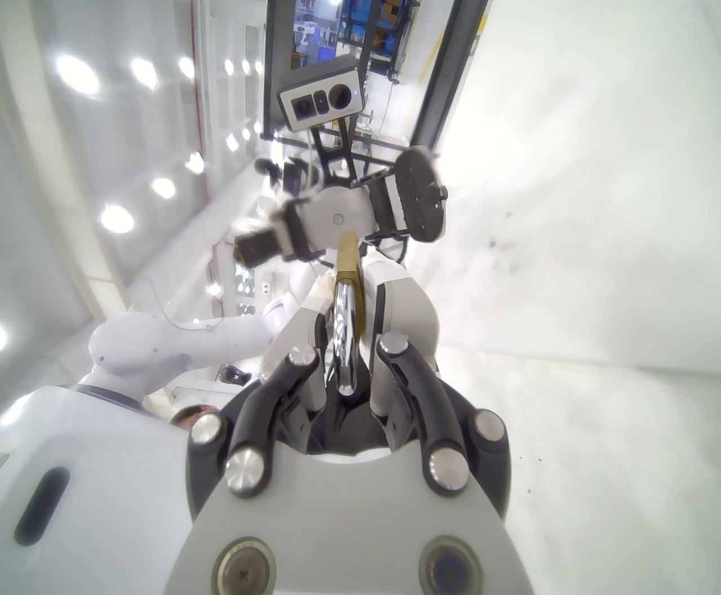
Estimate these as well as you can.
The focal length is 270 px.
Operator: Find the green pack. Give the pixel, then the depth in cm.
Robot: not in view
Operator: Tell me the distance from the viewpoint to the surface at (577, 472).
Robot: ~15.6 centimeters
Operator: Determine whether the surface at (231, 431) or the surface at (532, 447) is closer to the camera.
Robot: the surface at (231, 431)
